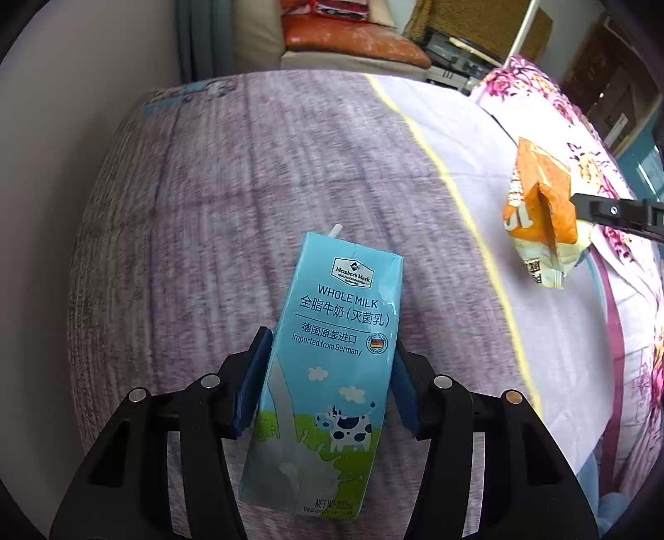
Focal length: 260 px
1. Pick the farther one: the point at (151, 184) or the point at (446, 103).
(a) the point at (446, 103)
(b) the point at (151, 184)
a
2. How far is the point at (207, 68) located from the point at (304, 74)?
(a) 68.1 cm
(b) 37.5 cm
a
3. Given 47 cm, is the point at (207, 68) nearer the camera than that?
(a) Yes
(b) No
b
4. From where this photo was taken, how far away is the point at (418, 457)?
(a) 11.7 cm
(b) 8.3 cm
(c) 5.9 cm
a
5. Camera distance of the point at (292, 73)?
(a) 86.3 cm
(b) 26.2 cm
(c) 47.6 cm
b
